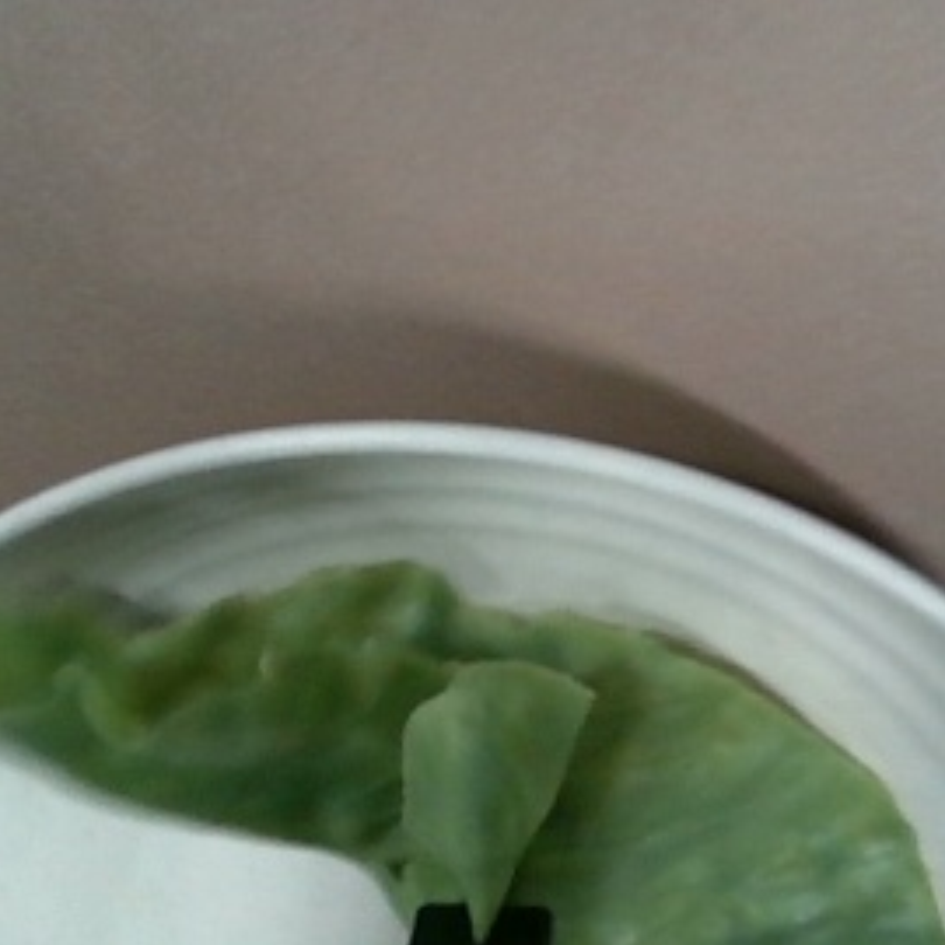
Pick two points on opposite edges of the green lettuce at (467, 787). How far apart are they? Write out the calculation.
True size: about 4.0 cm
Endpoints: (403, 913), (556, 614)
Size in pixels = sqrt((556 - 403)^2 + (913 - 614)^2) = 336 px
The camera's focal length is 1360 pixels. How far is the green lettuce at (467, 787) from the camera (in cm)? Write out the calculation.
Distance from the camera = focal length * true size / size in pixels = 1360 * 4.0 / 336 = 16.2 cm
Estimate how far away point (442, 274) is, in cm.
16.0
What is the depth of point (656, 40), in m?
0.148
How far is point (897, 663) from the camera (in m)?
0.156
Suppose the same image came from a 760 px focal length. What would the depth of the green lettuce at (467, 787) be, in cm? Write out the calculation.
Distance from the camera = focal length * true size / size in pixels = 760 * 4.0 / 336 = 9.0 cm
